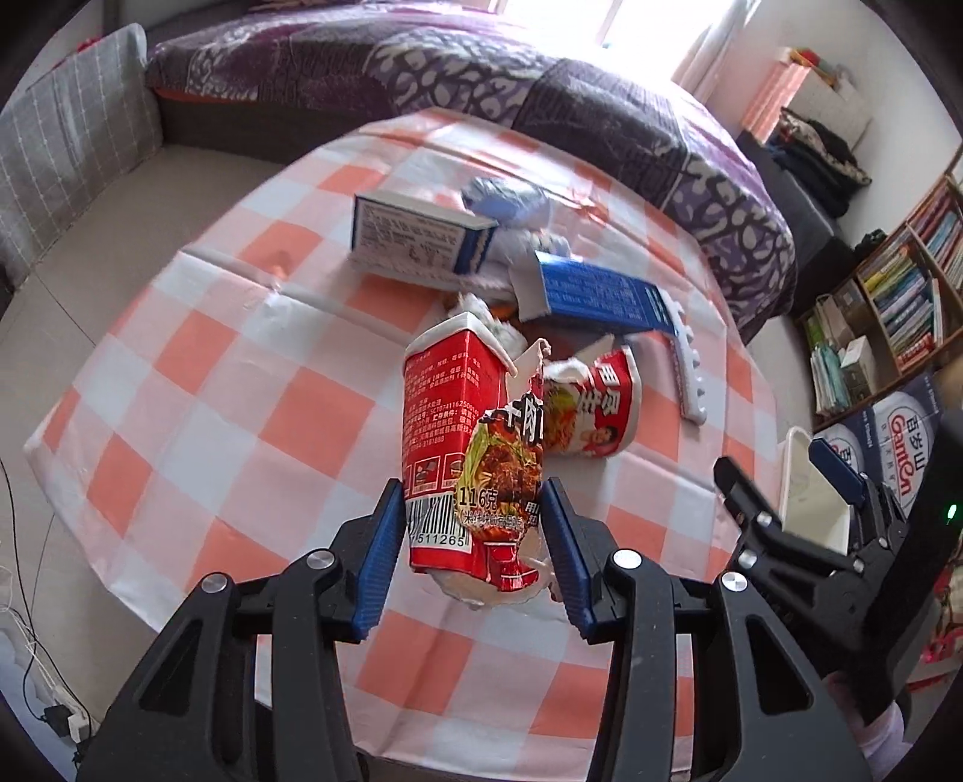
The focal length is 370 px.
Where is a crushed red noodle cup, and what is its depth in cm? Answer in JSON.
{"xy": [473, 430], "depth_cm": 11.1}
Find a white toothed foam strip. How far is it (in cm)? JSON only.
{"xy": [687, 357], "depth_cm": 29.5}
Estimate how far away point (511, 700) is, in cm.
16.7
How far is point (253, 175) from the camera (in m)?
0.648
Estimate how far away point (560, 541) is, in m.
0.093
